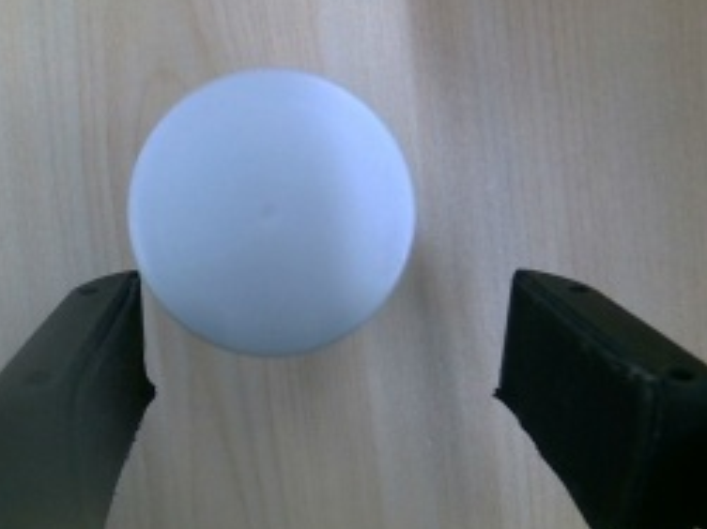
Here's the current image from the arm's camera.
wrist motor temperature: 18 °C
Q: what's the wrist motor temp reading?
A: 18 °C
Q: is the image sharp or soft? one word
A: soft
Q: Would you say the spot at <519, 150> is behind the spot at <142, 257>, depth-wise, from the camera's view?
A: yes
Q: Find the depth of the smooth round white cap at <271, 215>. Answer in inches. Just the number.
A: 3.3
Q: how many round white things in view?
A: just one
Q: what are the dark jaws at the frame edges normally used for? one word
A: gripping
